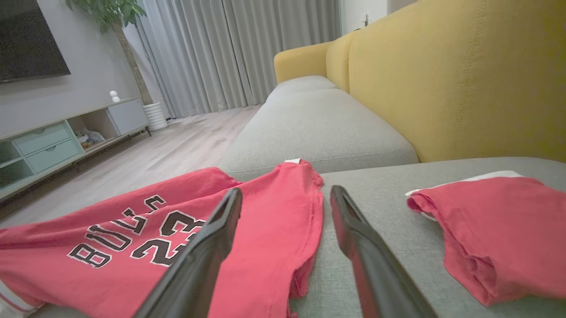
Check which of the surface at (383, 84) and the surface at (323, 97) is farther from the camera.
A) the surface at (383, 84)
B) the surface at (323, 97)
B
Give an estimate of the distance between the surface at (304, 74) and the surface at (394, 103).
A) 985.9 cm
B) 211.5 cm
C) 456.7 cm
B
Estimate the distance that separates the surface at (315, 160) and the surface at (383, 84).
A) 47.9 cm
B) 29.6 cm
A
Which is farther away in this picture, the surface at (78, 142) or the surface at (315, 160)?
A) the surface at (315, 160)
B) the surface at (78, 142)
B
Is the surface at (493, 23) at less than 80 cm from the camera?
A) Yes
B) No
A
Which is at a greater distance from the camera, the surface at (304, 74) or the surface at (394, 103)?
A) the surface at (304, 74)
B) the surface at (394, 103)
A
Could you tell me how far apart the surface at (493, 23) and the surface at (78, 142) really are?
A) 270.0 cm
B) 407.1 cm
A
